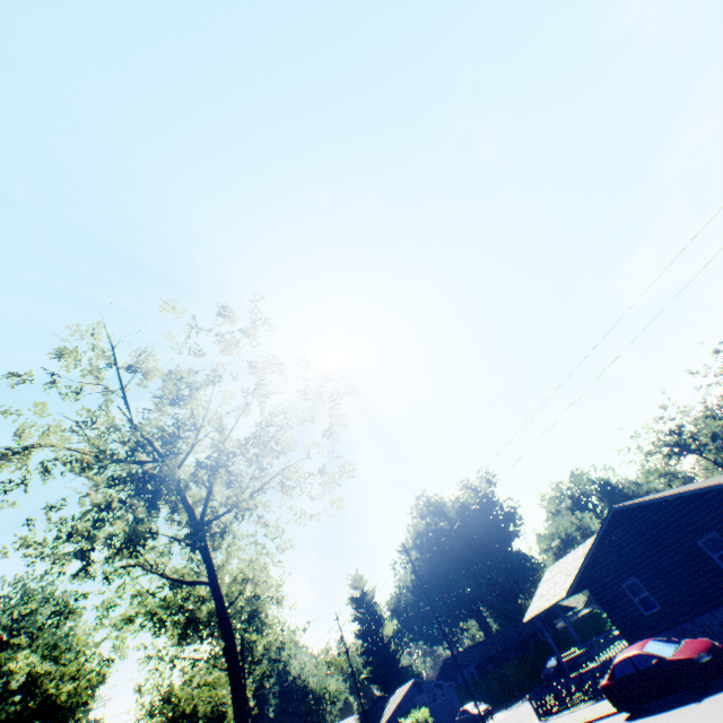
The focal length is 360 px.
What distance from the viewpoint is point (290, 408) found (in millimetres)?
20312

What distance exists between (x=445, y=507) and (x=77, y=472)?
2782 inches

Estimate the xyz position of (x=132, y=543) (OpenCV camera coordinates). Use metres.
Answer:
(-12.64, 10.08, 19.97)

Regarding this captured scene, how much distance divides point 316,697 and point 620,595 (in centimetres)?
6614

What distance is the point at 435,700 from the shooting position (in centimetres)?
4253

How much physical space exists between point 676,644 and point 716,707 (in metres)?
3.68

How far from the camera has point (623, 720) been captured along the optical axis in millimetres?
14320

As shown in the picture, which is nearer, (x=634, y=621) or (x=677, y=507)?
(x=677, y=507)

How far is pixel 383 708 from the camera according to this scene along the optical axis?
142 feet

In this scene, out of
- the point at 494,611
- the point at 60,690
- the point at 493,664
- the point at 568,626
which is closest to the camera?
the point at 568,626

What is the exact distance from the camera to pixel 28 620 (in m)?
47.9

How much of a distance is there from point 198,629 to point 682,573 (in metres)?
41.6

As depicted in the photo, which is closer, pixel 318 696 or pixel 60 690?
pixel 60 690

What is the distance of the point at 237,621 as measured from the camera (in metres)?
18.8

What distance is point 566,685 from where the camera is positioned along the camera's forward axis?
20.6m

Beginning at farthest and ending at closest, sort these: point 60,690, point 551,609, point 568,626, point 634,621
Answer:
point 551,609 → point 60,690 → point 568,626 → point 634,621

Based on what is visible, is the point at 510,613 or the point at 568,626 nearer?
the point at 568,626

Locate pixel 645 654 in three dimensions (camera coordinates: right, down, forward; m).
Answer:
(11.08, 11.44, 14.10)

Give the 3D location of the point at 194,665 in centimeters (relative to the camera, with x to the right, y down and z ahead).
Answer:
(-2086, 3811, 4525)

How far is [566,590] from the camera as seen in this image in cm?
2289

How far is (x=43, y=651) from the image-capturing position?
46.5 meters

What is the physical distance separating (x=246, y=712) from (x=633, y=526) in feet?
70.7

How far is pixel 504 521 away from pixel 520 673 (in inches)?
1147
